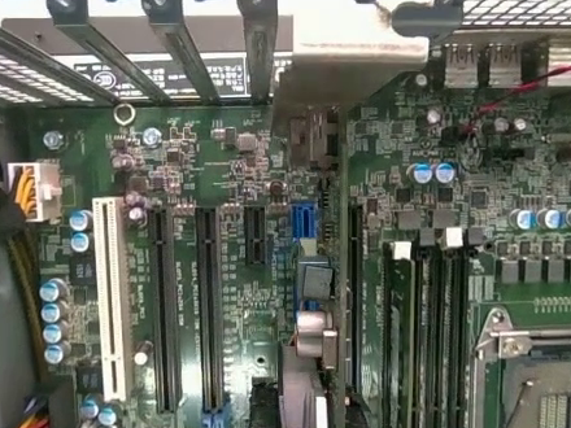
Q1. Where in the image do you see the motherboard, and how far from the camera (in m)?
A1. (x=214, y=147), 0.22 m

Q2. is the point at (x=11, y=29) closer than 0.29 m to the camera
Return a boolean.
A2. true

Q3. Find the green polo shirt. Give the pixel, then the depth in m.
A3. not in frame

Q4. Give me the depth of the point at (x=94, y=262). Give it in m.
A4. 0.22

